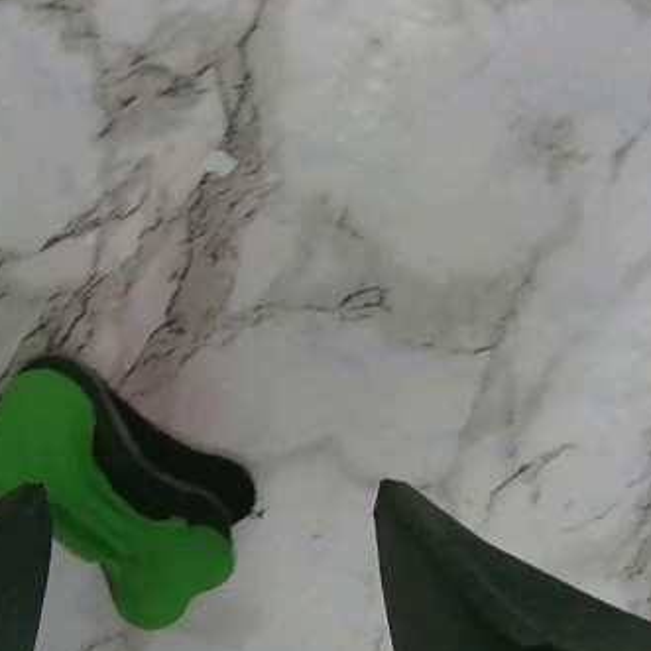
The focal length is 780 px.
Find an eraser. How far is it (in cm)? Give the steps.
Position in the image: (81, 482)
Edge pixels: (4, 383), (224, 579)
Apparent size = sqrt((224 - 4)**2 + (579 - 383)**2) = 295 px
Physical size ~ 7.3 cm
Distance from the camera = focal length * physical size / apparent size = 780 * 7.3 / 295 = 19.3 cm
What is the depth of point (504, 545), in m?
0.226
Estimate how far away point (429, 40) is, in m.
0.183
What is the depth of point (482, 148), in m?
0.192
